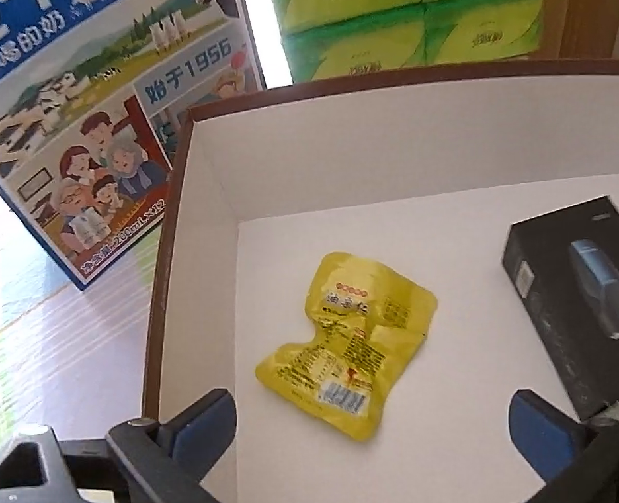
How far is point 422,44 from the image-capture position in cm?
42.6

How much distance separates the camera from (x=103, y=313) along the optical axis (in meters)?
0.366

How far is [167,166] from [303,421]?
222mm

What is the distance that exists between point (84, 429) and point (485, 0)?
49.3 cm

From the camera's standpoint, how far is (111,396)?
1.057ft

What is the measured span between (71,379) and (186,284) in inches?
6.43

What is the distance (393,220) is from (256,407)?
0.168 metres

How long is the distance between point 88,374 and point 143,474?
0.298 metres

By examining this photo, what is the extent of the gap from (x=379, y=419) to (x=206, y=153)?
0.203 m

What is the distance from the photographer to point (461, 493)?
0.803ft

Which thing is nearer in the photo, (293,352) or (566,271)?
(566,271)

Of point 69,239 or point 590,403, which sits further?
point 69,239

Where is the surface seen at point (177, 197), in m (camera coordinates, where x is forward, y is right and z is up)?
(0.263, -0.073, 0.030)

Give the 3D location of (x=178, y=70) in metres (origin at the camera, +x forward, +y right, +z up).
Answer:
(0.336, -0.099, 0.132)

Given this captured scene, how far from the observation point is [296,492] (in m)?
0.262

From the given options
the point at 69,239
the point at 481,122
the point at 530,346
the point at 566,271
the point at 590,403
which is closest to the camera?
the point at 590,403

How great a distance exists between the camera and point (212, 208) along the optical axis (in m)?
0.324

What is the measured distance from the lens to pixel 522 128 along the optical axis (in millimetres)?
315

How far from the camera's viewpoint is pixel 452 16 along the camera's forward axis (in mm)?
408

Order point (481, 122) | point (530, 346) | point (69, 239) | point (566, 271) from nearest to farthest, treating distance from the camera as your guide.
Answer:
point (566, 271)
point (530, 346)
point (481, 122)
point (69, 239)

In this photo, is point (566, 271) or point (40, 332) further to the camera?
point (40, 332)

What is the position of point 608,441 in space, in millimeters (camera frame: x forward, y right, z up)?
(80, 59, -38)

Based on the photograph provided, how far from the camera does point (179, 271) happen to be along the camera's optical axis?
0.811ft
